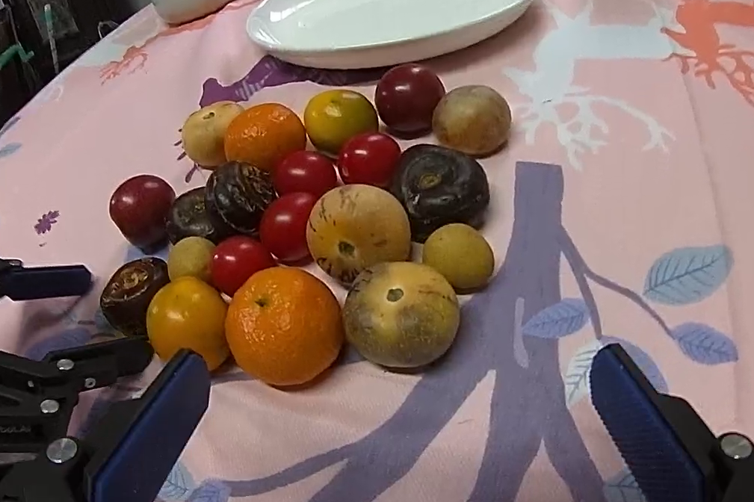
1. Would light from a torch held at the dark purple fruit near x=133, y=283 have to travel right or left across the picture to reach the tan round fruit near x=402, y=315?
right
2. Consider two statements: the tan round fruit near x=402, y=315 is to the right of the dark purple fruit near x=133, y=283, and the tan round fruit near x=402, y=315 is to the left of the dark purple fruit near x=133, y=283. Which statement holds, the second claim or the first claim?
the first claim
